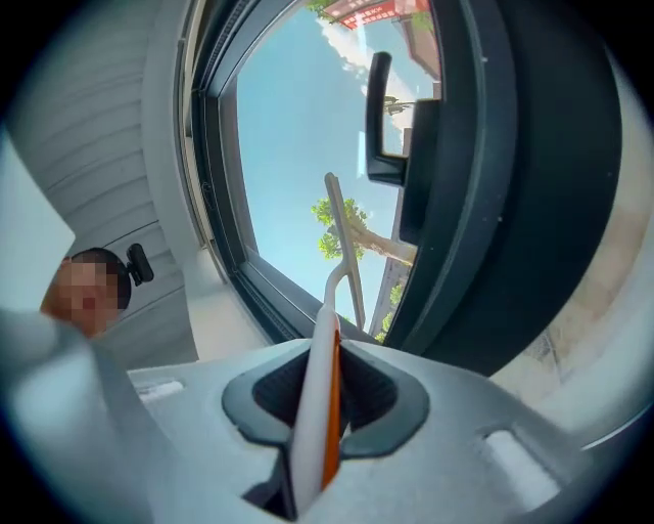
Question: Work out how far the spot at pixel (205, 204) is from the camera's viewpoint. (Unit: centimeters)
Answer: I'd say 49.0 centimeters.

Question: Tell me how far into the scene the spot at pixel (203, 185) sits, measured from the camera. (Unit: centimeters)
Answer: I'd say 44.8 centimeters.

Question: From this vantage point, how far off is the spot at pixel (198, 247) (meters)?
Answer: 1.065 meters, roughly.

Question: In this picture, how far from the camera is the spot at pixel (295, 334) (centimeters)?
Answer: Estimated at 39.6 centimeters.

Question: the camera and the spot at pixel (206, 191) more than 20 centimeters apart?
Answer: Yes

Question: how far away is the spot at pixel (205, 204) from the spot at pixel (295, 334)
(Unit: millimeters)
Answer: 578 millimeters

